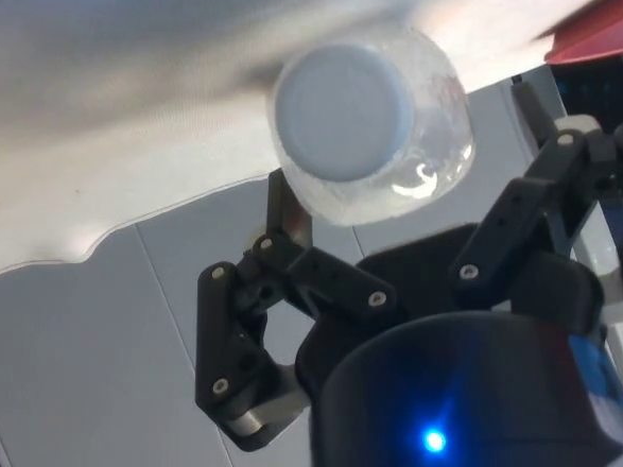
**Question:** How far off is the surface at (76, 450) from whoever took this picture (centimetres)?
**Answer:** Approximately 114.5 centimetres.

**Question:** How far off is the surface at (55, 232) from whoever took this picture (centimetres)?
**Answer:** Approximately 47.6 centimetres.

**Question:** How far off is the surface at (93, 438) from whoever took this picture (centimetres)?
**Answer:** Approximately 115.1 centimetres.

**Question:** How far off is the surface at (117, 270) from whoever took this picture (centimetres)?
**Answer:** Approximately 115.6 centimetres.

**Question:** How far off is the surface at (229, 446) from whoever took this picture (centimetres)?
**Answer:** Approximately 119.5 centimetres.

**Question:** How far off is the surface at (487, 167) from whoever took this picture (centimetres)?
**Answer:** Approximately 118.0 centimetres.

